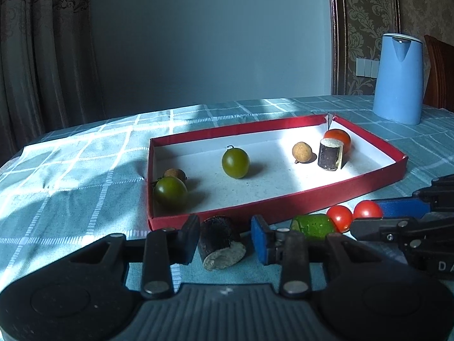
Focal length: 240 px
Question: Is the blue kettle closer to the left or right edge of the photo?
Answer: right

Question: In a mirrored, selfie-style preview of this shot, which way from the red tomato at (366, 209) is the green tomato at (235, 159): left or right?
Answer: right

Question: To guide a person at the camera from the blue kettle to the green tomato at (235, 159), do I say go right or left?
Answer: left

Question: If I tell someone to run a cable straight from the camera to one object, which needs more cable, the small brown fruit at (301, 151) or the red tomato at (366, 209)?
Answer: the small brown fruit

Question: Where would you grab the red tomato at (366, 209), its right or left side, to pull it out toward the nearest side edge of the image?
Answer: right

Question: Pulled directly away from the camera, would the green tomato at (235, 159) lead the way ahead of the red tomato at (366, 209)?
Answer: yes

